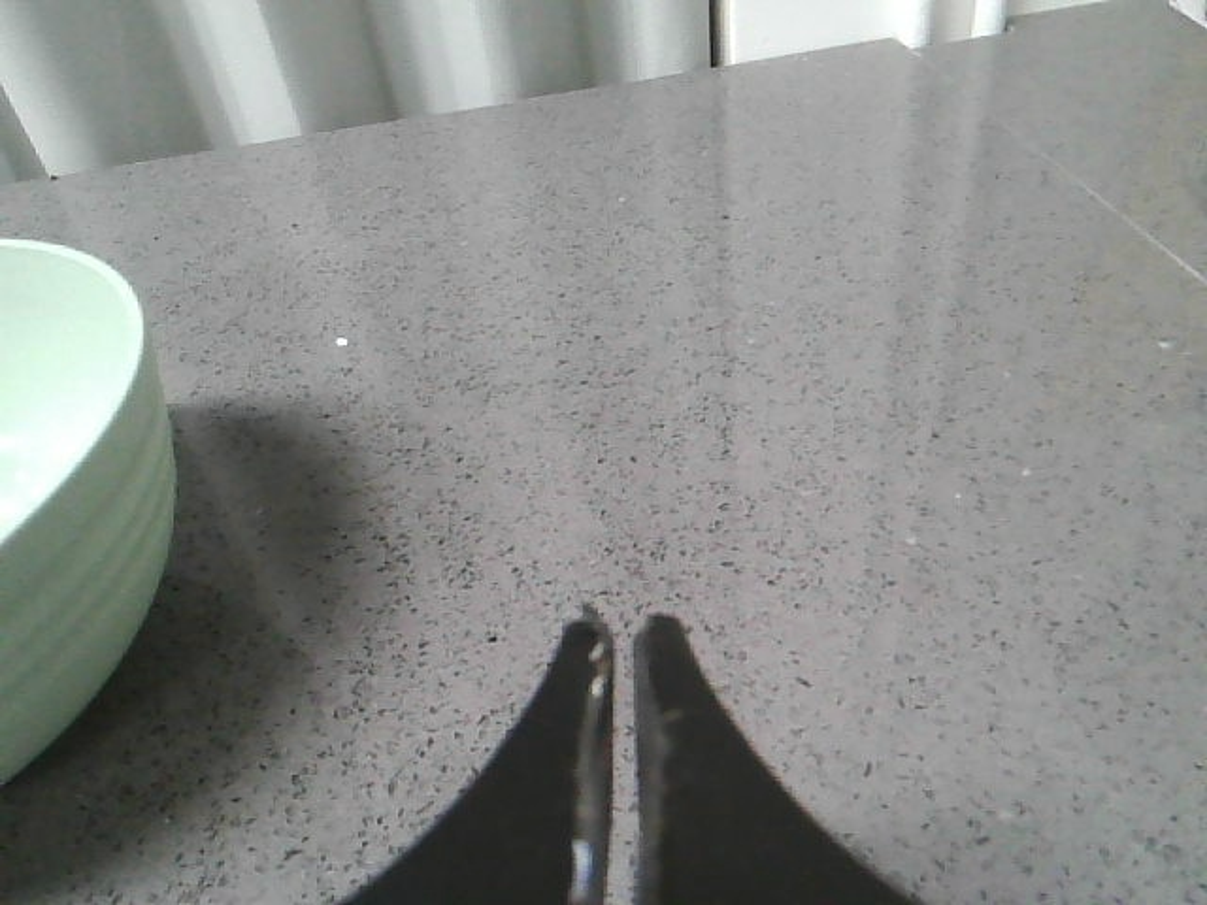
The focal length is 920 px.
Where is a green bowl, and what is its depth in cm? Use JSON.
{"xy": [72, 598], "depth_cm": 20.7}
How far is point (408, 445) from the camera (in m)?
0.342
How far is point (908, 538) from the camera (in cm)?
28.2
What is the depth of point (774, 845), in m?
0.067
